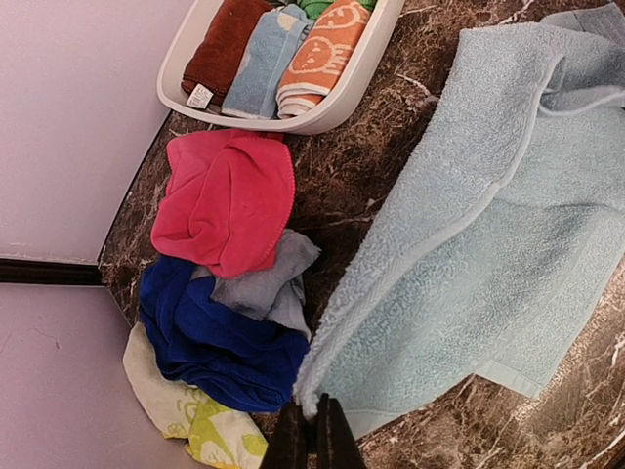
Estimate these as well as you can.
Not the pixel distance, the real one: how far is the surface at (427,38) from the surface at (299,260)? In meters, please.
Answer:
Roughly 0.271 meters.
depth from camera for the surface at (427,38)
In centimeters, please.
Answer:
30.0 centimeters, roughly.
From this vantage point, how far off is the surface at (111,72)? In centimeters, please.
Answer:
Looks like 38.2 centimeters.
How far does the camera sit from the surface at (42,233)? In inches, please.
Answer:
Close to 17.2 inches.
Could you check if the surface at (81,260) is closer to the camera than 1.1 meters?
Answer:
Yes
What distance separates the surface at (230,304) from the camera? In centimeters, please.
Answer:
Roughly 29.7 centimeters from the viewpoint.
